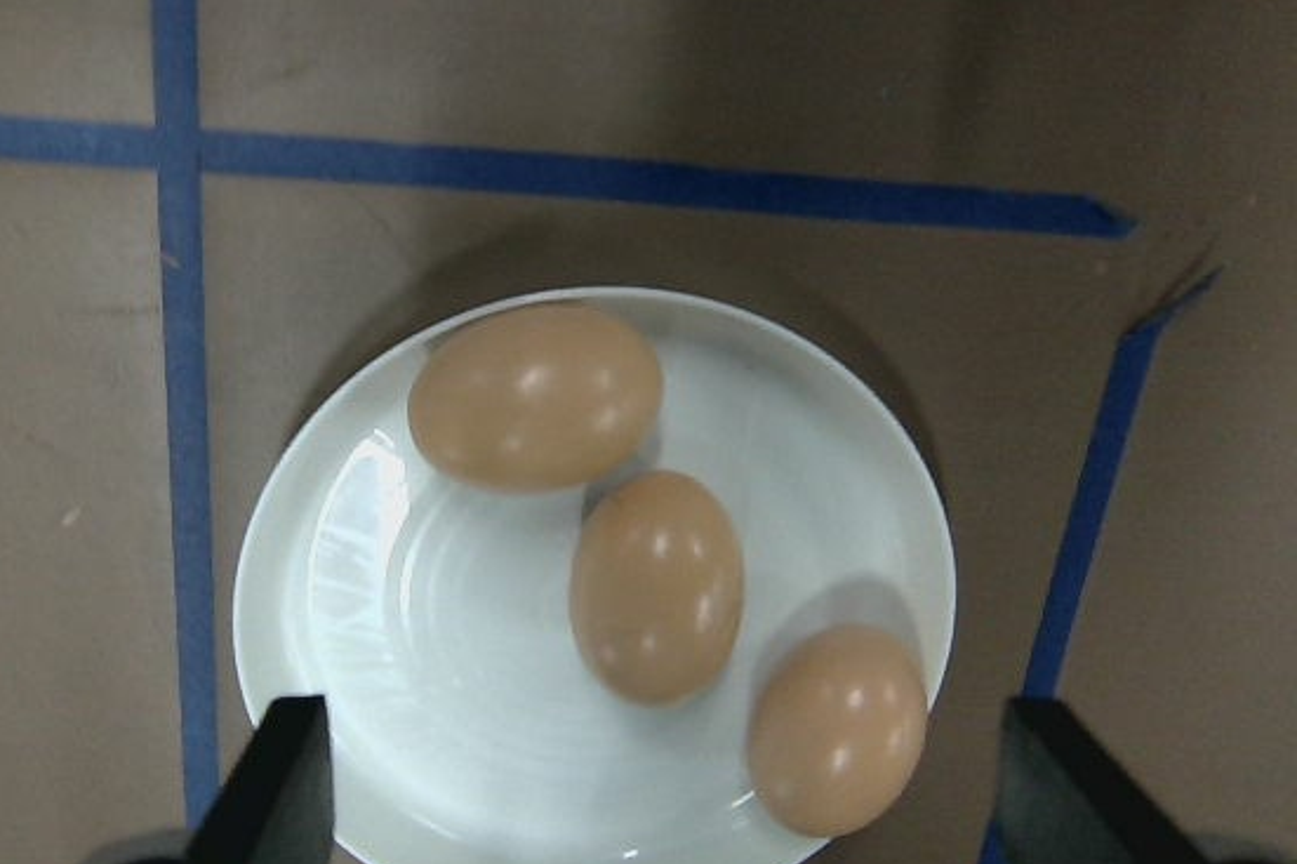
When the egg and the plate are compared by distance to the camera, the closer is the egg.
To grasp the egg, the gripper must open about 4 cm.
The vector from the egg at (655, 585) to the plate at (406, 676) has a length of 8 cm.
